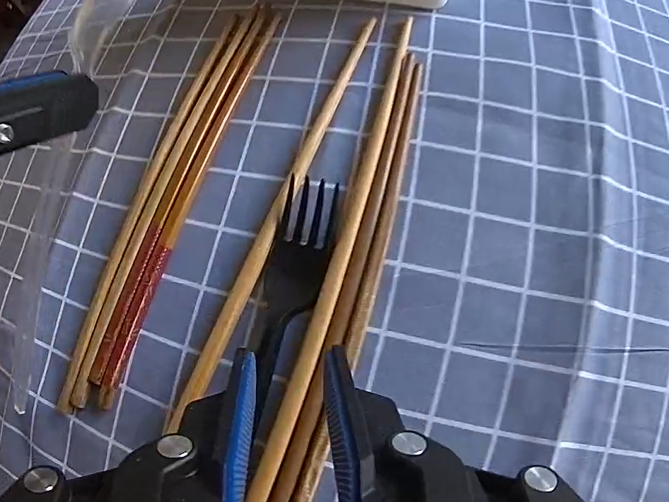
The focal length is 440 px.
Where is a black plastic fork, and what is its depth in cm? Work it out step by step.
Position in the image: (295, 266)
Endpoints: (262, 295), (309, 309)
Span in pixels = √((309 - 262)² + (309 - 295)²) = 49 px
True span ≈ 2.1 cm
Distance from the camera = focal length × true span / span in pixels = 440 × 2.1 / 49 = 18.9 cm
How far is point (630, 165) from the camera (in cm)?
14.6
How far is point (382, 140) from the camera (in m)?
0.179
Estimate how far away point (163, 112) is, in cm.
22.3
